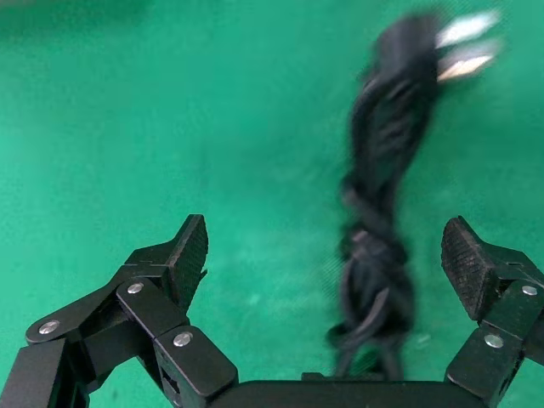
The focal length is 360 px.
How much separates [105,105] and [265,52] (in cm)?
9.6

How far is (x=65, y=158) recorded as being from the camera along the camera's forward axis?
0.739 feet

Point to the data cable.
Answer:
[379,229]

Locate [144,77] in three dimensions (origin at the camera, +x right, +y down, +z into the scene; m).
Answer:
(-0.068, -0.068, 0.203)

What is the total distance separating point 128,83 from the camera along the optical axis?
0.21 meters

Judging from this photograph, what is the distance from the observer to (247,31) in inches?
7.25

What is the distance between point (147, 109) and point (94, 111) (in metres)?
0.03

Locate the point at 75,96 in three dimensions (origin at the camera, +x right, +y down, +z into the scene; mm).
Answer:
(-109, -60, 215)

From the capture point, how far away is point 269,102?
0.19 m

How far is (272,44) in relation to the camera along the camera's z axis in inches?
7.20

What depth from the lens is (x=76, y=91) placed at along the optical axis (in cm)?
21.4

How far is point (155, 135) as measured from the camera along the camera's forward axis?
20.9 centimetres

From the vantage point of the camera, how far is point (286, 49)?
0.18 m
